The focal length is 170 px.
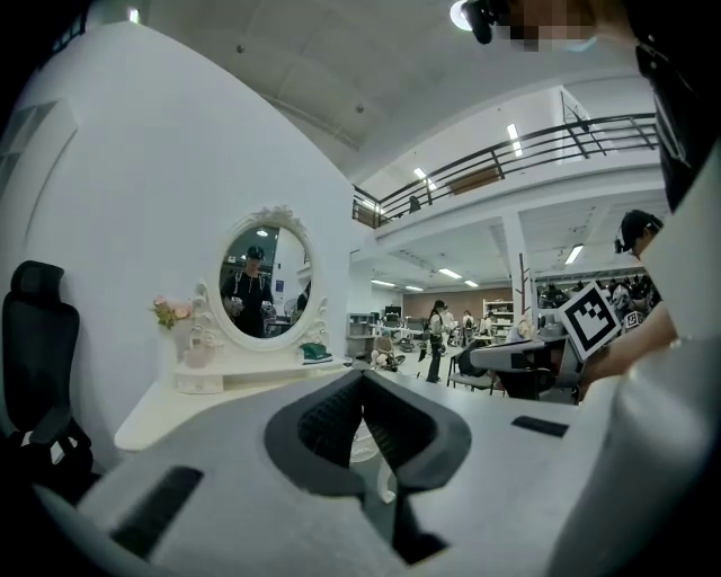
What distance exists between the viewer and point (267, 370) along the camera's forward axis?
2.015 ft

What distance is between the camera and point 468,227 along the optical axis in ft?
7.69

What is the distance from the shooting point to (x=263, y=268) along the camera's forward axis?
78.4cm

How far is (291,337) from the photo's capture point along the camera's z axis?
0.78m

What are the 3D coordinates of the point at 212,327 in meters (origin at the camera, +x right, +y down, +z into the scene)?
(-0.612, 0.169, 0.567)

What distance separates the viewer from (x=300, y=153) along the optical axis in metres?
0.91

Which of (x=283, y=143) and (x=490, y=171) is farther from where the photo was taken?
(x=490, y=171)

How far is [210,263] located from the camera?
0.58 metres

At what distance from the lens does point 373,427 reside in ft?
0.29

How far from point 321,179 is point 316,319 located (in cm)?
89.6

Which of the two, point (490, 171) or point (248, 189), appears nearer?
point (248, 189)

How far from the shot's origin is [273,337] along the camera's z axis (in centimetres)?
76.0

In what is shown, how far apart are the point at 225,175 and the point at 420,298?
5557 millimetres

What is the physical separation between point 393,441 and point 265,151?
4.015ft

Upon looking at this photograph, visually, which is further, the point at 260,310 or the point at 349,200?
the point at 349,200

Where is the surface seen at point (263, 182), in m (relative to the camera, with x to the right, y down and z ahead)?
(-0.507, -0.550, 0.739)

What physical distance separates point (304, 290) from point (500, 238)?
3.60 meters

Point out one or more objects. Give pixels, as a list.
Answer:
- table (170,411)
